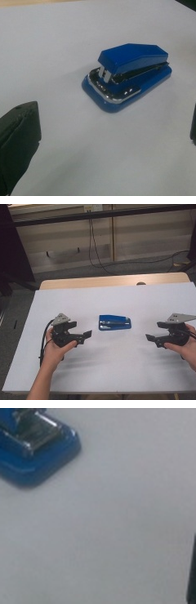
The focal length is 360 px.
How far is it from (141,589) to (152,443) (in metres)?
0.097

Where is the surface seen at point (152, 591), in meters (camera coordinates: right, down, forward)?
(0.022, 0.036, 0.157)

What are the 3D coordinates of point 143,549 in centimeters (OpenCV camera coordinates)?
(2.0, 2.0, 17.0)

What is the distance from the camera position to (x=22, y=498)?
18.8cm

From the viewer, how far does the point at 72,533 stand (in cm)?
17.5

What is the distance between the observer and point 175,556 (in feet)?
0.554

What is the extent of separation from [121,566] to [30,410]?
0.094 metres

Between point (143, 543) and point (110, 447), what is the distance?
70mm

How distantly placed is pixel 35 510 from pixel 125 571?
5.5 centimetres

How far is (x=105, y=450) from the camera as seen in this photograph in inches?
8.52

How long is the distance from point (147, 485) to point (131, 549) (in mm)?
43

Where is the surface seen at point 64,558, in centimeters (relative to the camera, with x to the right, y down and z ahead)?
(-1.6, 2.4, 16.5)

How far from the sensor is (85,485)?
197mm

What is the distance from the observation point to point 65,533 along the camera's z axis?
175 millimetres

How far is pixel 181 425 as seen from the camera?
23.4 cm

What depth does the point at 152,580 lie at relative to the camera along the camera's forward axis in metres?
0.160

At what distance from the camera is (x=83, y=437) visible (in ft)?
0.736

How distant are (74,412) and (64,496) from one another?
0.076 meters
